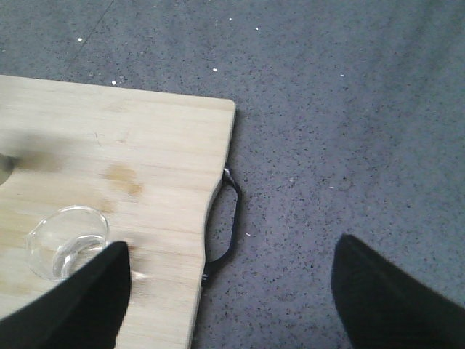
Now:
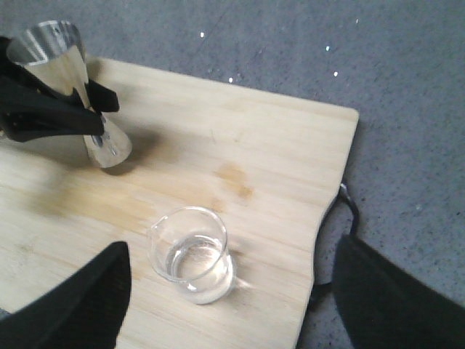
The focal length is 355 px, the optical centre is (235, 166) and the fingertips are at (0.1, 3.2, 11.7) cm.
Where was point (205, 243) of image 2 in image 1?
[96, 243]
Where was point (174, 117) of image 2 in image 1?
[53, 125]
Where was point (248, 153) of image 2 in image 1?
[135, 151]
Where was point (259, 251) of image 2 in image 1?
[152, 243]
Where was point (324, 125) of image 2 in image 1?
[206, 117]
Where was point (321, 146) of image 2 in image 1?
[204, 136]
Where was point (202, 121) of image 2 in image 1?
[84, 126]
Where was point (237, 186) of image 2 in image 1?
[127, 185]
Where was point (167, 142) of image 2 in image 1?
[48, 151]
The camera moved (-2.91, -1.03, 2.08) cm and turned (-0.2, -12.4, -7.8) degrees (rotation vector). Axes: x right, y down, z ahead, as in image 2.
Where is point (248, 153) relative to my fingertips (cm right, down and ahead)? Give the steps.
In image 1: (135, 151)
Lens distortion: small
Corrected for the turn = (135, 151) rotated by (0.2, 12.4, 7.8) degrees = (217, 142)
Shift in x = 217 - 248 = -31 px
Pixels from centre = 217 - 235 = -18 px
Depth = (focal length * move right - pixels from centre * move ahead) / shift = (355 * (-2.91) - (-18) * 2.08) / (-31) = (-1033.05 - (-37.44)) / (-31) = -995.61 / (-31) = 32.1 cm
Right of the camera = (x - centre x) * depth / focal length = (248 - 235) * 32.1 / 355 = 1.2 cm
Down from the camera = (y - centre y) * depth / focal length = (153 - 166) * 32.1 / 355 = -1.2 cm
Offset = (right, down, depth) - fingertips = (1.2, -1.2, 32.1) - (0.1, 3.2, 11.7) = (1.1, -4.4, 20.4) cm
Between the fingers? no
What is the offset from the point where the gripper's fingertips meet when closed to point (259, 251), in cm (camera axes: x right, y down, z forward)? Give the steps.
In image 1: (152, 243)
Lens distortion: small
Corrected for the turn = (152, 243) rotated by (0.2, 12.4, 7.8) degrees = (221, 233)
Shift in x = 221 - 259 = -38 px
Pixels from centre = 221 - 235 = -14 px
Depth = (focal length * move right - pixels from centre * move ahead) / shift = (355 * (-2.91) - (-14) * 2.08) / (-38) = (-1033.05 - (-29.12)) / (-38) = -1003.93 / (-38) = 26.4 cm
Right of the camera = (x - centre x) * depth / focal length = (259 - 235) * 26.4 / 355 = 1.8 cm
Down from the camera = (y - centre y) * depth / focal length = (251 - 166) * 26.4 / 355 = 6.3 cm
Offset = (right, down, depth) - fingertips = (1.8, 6.3, 26.4) - (0.1, 3.2, 11.7) = (1.7, 3.1, 14.7) cm
Between the fingers? no
